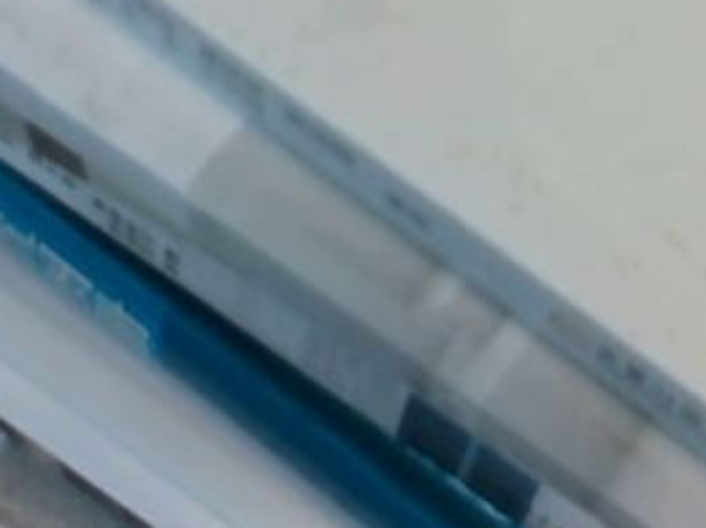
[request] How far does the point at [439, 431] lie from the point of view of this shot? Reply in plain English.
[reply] Judging by eye, the point at [439, 431] is 0.214 m from the camera.
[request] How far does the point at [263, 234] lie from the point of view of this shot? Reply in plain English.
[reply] Judging by eye, the point at [263, 234] is 0.189 m from the camera.
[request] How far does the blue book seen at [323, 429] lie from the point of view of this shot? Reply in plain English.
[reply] Judging by eye, the blue book seen at [323, 429] is 0.231 m from the camera.
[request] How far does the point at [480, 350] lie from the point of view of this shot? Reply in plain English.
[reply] Judging by eye, the point at [480, 350] is 0.184 m from the camera.
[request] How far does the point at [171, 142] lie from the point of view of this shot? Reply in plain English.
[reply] Judging by eye, the point at [171, 142] is 0.192 m from the camera.
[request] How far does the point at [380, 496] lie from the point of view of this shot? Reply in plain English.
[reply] Judging by eye, the point at [380, 496] is 0.230 m from the camera.
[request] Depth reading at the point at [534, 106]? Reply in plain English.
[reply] Relative to the camera, the point at [534, 106] sits at a depth of 0.182 m.
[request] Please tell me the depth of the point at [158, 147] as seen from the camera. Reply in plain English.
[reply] The point at [158, 147] has a depth from the camera of 0.192 m.
